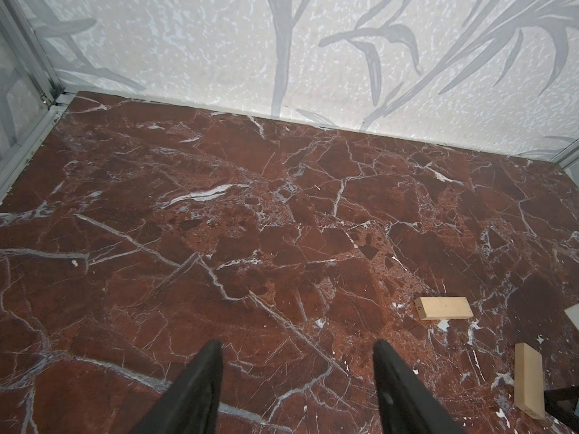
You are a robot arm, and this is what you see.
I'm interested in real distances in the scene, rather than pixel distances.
range the point at <334, 57> to the point at <548, 192> ... 0.583 m
depth to the point at <147, 134> ... 0.398 m
distance camera to the point at <334, 57> ... 0.439 m
more distant of the point at <286, 76> / the point at <548, 192> ... The point at <548, 192>
the point at <262, 415>/the point at <394, 88> farther from lens ... The point at <394, 88>
measured depth of the point at <110, 70> ... 0.438 m
